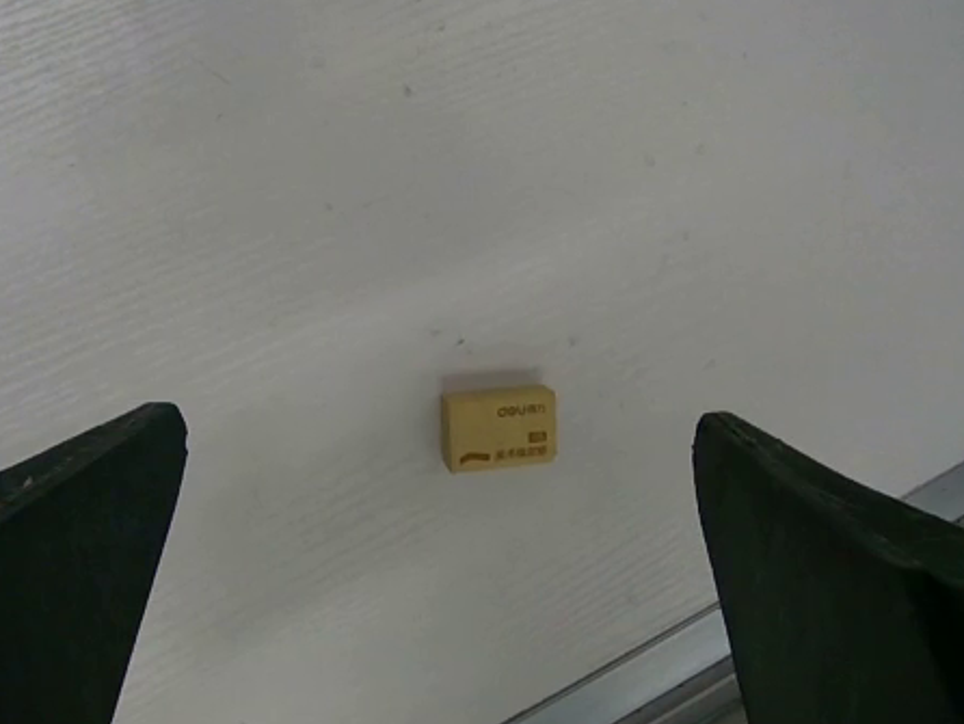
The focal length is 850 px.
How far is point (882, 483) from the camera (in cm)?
29.7
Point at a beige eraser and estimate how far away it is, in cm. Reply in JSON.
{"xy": [496, 428], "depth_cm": 24.5}
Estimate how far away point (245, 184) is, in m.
0.23
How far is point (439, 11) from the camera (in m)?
0.24
